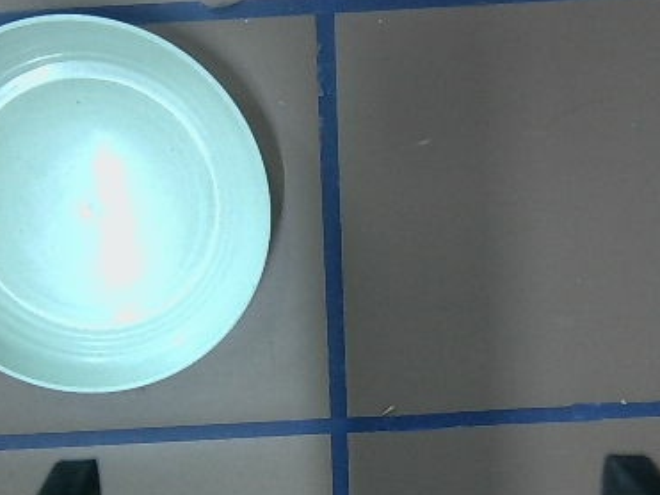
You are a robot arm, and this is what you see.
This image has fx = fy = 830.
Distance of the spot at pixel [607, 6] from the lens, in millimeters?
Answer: approximately 438 mm
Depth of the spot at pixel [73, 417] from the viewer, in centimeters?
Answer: approximately 48.0 cm
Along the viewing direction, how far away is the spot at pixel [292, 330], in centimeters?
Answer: approximately 47.2 cm
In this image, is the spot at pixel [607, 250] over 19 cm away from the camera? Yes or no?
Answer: yes
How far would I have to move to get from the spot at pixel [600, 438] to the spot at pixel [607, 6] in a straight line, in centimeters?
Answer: approximately 24.5 cm
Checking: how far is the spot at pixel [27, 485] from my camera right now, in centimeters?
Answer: approximately 48.9 cm
